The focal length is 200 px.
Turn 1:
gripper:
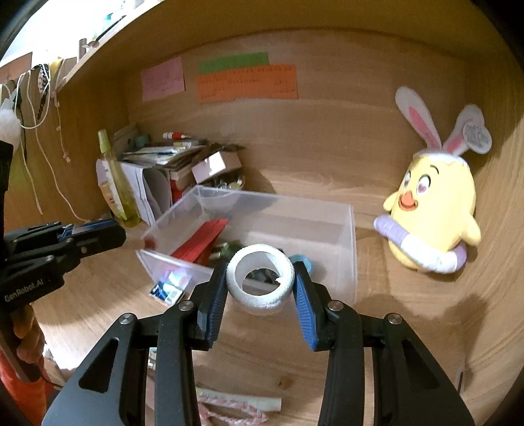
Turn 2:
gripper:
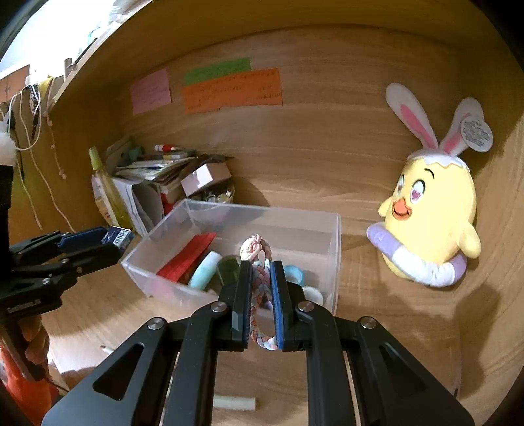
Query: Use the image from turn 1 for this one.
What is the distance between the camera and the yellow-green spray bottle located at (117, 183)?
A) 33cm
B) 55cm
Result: A)
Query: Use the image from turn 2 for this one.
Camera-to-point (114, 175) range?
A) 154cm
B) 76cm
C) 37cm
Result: C)
